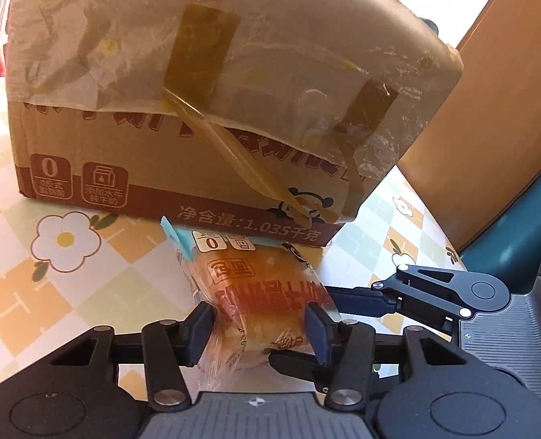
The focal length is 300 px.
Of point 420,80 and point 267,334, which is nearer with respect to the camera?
point 267,334

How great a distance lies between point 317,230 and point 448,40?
1102 millimetres

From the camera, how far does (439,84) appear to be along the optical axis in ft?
0.549

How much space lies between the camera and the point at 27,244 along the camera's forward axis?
16.3 cm

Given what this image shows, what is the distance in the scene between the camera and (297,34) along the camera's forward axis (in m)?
0.136

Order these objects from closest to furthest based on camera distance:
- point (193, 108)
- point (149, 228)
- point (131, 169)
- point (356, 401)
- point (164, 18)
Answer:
point (356, 401), point (164, 18), point (193, 108), point (131, 169), point (149, 228)

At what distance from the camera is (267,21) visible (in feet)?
0.422

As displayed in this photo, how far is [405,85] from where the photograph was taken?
0.167m

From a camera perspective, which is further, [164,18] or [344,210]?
[344,210]

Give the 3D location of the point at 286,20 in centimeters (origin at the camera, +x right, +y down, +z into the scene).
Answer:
(0.9, -10.2, 12.9)

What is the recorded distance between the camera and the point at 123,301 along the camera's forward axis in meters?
0.175

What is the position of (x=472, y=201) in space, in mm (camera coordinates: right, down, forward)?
(427, -45, 531)

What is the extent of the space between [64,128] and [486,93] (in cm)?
65.9

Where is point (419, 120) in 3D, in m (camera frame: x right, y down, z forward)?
(0.108, -0.073, 0.191)

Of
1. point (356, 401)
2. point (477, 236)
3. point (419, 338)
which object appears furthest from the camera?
point (477, 236)

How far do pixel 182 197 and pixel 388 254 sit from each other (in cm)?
25.0

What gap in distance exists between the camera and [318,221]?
25.7 centimetres

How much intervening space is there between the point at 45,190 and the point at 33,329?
0.343 feet

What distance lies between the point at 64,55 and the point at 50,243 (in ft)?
0.429

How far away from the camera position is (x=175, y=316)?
0.608 feet

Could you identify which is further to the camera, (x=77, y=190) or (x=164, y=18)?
(x=77, y=190)

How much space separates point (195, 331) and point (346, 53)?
160 mm

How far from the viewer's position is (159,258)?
210 millimetres
